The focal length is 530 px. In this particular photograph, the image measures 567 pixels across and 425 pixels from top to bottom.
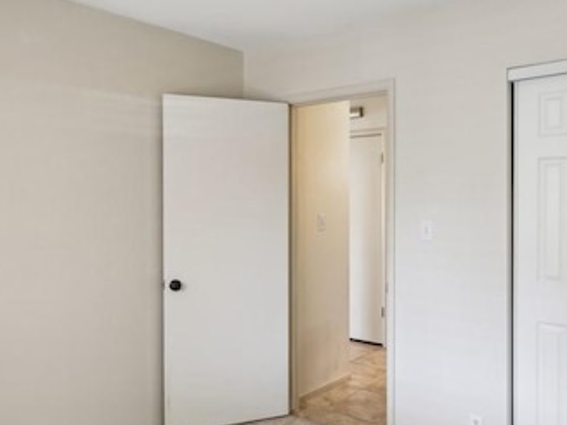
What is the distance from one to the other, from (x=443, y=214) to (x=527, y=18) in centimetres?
103

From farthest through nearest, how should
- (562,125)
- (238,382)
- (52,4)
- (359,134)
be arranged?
(359,134) → (238,382) → (52,4) → (562,125)

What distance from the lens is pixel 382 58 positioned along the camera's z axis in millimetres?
2933

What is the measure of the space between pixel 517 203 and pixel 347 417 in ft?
6.04

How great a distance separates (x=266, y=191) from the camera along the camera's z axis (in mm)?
3427

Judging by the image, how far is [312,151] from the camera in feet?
12.5

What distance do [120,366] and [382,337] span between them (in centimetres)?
271

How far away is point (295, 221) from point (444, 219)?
1191 millimetres

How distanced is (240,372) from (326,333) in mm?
881

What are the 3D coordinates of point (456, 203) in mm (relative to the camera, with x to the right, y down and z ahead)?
(901, -45, 2637)

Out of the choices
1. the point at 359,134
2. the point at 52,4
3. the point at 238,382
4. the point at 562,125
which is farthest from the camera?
the point at 359,134

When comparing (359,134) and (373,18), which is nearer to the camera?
(373,18)

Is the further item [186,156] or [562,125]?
[186,156]

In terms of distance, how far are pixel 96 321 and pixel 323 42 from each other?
6.83 ft

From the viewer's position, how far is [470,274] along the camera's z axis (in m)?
2.60

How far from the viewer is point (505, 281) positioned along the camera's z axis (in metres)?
2.47

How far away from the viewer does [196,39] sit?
3445 millimetres

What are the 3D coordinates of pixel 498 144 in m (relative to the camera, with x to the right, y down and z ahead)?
(1.06, -0.33, 2.48)

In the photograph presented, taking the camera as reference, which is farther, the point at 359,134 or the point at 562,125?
the point at 359,134

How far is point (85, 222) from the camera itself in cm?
294

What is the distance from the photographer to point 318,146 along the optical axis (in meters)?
3.87

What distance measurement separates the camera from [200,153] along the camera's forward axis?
10.7 feet

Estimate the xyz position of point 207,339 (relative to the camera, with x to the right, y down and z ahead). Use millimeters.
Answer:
(-451, 775, 3308)
